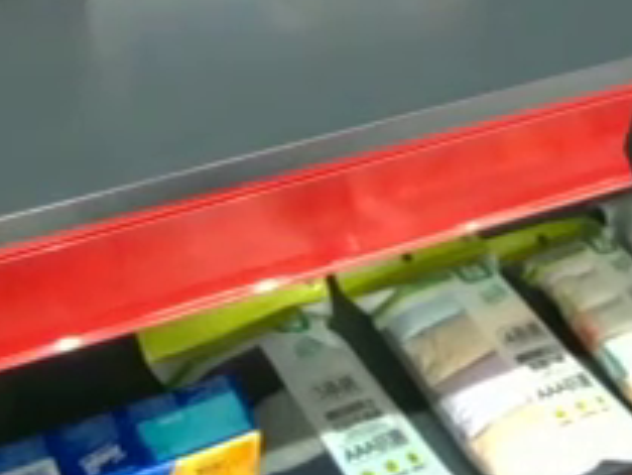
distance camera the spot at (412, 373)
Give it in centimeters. 78.4
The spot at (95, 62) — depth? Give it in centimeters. 36.9
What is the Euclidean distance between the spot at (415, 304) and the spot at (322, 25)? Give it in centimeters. 44.6
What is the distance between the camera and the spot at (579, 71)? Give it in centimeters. 38.3
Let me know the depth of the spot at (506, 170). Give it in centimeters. 37.9
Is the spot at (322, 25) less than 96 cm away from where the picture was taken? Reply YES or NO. YES.
